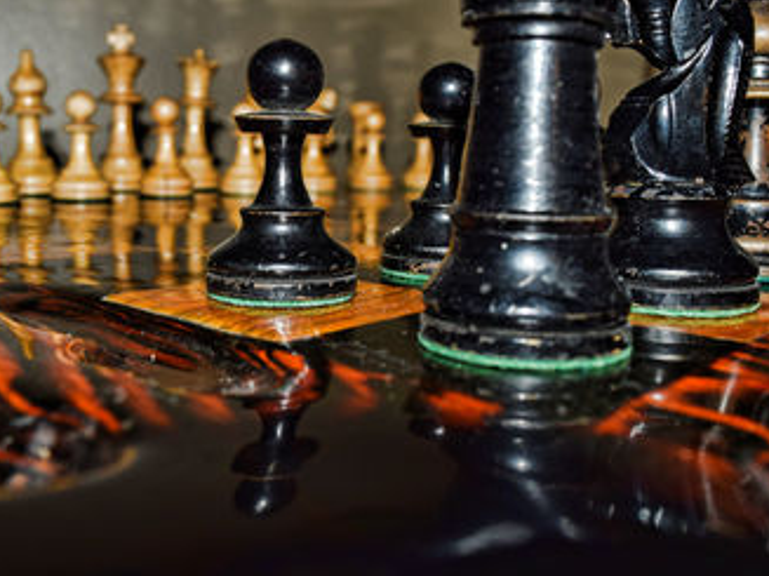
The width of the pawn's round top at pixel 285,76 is 1.3 centimetres.
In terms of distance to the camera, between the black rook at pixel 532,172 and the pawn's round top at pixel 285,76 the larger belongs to the pawn's round top.
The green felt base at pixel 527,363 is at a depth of 17.7 centimetres.
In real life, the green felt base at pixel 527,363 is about 2.9 centimetres long.
